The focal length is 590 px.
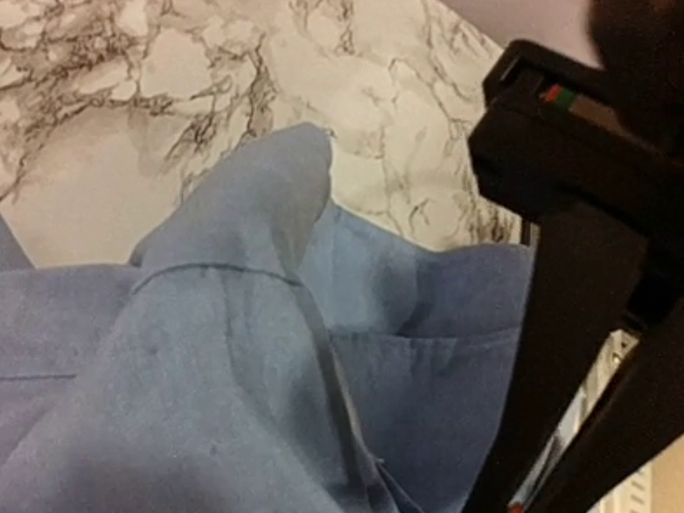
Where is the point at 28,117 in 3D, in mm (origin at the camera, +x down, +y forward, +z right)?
(-66, 245, -144)

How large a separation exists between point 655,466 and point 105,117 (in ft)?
1.418

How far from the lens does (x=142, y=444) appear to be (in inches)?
3.74

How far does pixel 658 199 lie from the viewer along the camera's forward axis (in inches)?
3.74

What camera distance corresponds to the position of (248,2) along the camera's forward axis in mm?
364

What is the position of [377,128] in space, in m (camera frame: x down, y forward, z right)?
(-0.081, 0.368, 0.022)

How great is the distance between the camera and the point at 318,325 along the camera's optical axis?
0.133 meters

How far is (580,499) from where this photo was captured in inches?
3.79

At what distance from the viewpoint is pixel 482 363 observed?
24.7cm

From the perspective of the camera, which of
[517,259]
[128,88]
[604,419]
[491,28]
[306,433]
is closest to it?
[604,419]

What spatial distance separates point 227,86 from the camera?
31.9 centimetres

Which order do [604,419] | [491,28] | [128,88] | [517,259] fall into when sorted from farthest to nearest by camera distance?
[491,28] > [128,88] > [517,259] > [604,419]

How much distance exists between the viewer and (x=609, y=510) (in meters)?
0.337

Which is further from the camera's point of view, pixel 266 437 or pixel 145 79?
pixel 145 79

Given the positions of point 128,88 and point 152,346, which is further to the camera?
point 128,88

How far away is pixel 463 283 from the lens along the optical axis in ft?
0.907

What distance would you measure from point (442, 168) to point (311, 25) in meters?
0.132

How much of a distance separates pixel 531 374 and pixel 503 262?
0.555ft

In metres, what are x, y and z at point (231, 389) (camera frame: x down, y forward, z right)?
(0.023, 0.102, -0.020)

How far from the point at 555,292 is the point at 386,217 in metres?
0.235

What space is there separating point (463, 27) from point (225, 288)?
46.6 cm

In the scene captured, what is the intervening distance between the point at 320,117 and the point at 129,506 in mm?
279

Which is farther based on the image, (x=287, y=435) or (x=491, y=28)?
(x=491, y=28)
